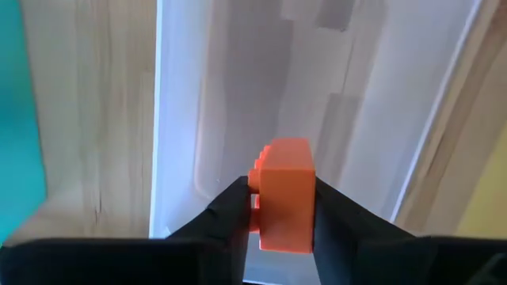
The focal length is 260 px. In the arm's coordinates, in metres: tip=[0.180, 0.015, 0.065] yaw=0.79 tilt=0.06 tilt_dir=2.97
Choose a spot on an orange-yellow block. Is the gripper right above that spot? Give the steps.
Orange-yellow block: at (282, 174)
Spot straight below the gripper: (279, 189)
Gap right in the picture ≈ 0.000 m
Gap up in the picture ≈ 0.017 m
Picture right, in the arm's axes = (cos(yaw), sin(yaw)) = (cos(0.79), sin(0.79)) = (0.704, 0.710)
Picture up, in the arm's axes = (-sin(yaw), cos(yaw)) = (-0.710, 0.704)
Move = gap right * picture right + gap up * picture up = 0.000 * (0.704, 0.710) + 0.017 * (-0.710, 0.704) = (-0.012, 0.012) m
New position = tip + move = (0.180, 0.015) + (-0.012, 0.012) = (0.168, 0.027) m
Distance to move = sqrt((-0.012)^2 + 0.012^2) = 0.017 m
Lined up (within 0.02 m)? 0.017 < 0.02, so yes
